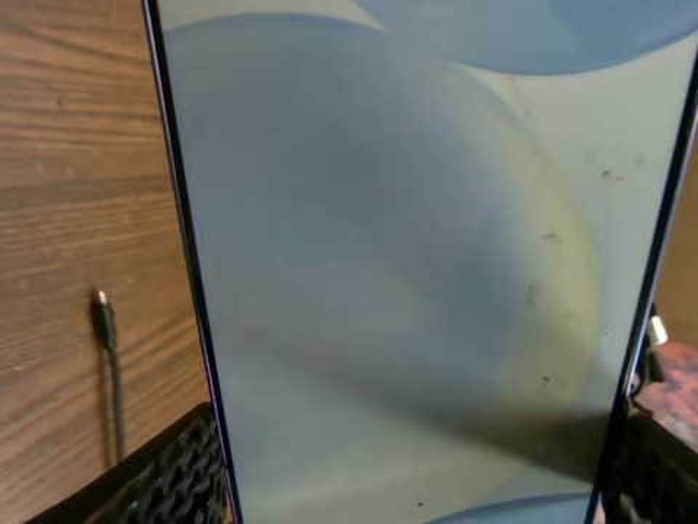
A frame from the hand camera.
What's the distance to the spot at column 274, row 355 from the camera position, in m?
0.08
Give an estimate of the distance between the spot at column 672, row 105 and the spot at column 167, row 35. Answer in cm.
7
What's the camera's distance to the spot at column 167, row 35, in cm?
7
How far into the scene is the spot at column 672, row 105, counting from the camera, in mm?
61
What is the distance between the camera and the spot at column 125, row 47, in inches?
11
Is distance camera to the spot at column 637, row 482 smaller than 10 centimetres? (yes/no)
yes
